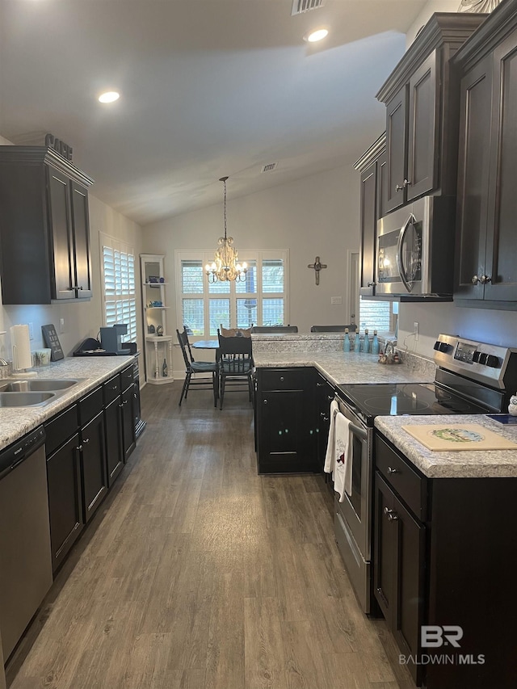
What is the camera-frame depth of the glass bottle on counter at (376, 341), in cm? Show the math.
Edges: (375, 330), (375, 354)
True size across the line of sight: about 20.7 cm
Size in pixels = 354 - 330 = 24 px
Focal length: about 460 px
Depth = focal length * true size / size in pixels = 460 * 20.7 / 24 = 396.8 cm
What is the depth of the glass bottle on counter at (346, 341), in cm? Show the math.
Edges: (347, 328), (346, 352)
True size across the line of sight: about 21.4 cm
Size in pixels = sqrt((347 - 346)^2 + (352 - 328)^2) = 24 px
Depth = focal length * true size / size in pixels = 460 * 21.4 / 24 = 410.2 cm
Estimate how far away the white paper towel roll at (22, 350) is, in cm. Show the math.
Edges: (19, 324), (23, 371)
True size across the line of sight: about 31.9 cm
Size in pixels = sqrt((23 - 19)^2 + (371 - 324)^2) = 47 px
Depth = focal length * true size / size in pixels = 460 * 31.9 / 47 = 312.2 cm
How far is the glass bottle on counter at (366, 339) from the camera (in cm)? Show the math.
Edges: (366, 329), (366, 353)
True size across the line of sight: about 21.3 cm
Size in pixels = 353 - 329 = 24 px
Depth = focal length * true size / size in pixels = 460 * 21.3 / 24 = 408.2 cm
